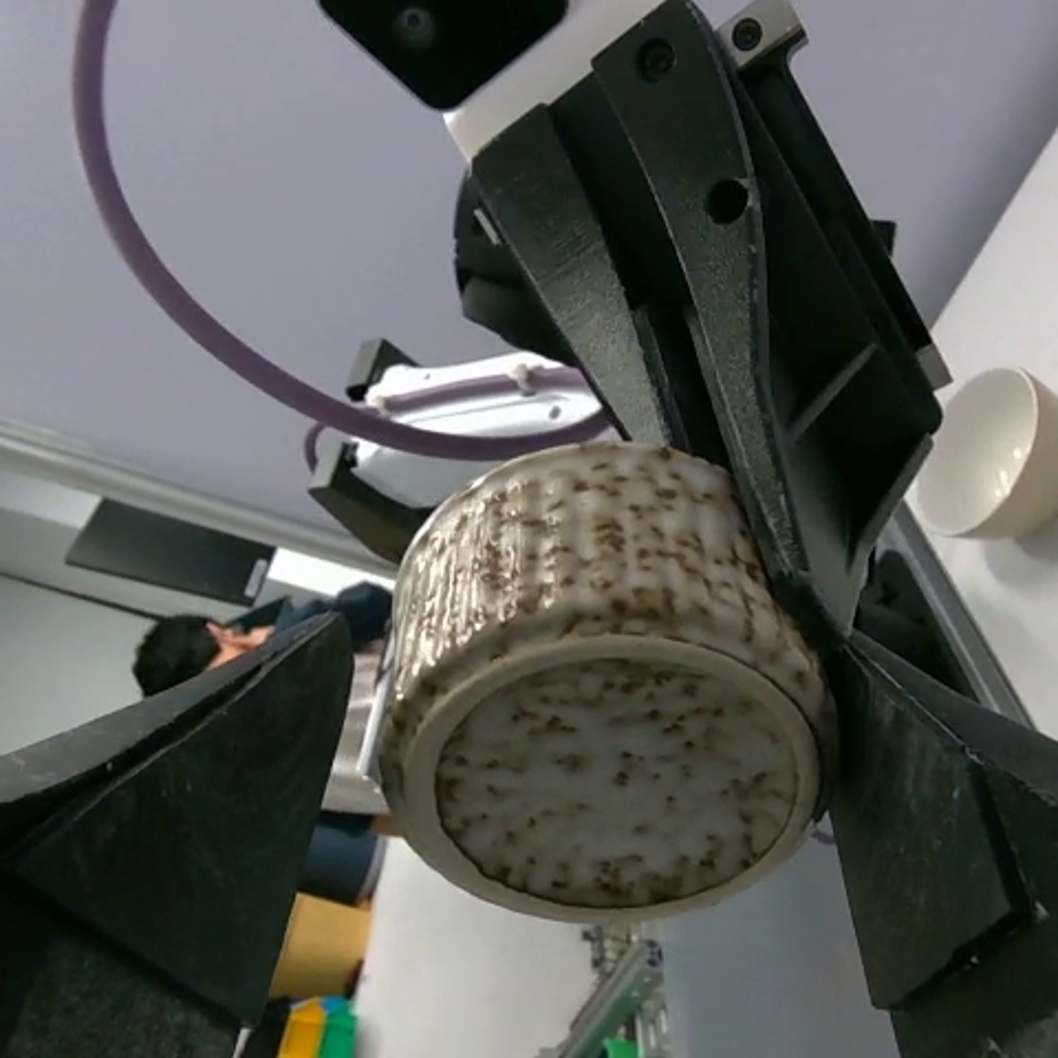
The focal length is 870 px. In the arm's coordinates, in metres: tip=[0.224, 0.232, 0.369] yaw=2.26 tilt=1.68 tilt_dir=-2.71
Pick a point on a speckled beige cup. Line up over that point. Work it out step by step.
Speckled beige cup: at (605, 750)
Where the gripper would land: (575, 632)
Gap right in the image ≈ 0.009 m
Gap up in the image ≈ -0.033 m
Image right, in the arm's axes = (cos(yaw), sin(yaw)) = (cos(2.26), sin(2.26)) = (-0.636, 0.772)
Image up, in the arm's axes = (-sin(yaw), cos(yaw)) = (-0.772, -0.636)
Move = gap right · image right + gap up · image up = 0.009 · (-0.636, 0.772) + (-0.033) · (-0.772, -0.636) = (0.020, 0.028) m
New position = tip + move = (0.224, 0.232) + (0.020, 0.028) = (0.244, 0.260) m
Distance to move = √(0.020² + 0.028²) = 0.034 m
Already lined up (within 0.02 m)? 0.034 ≥ 0.02, so no
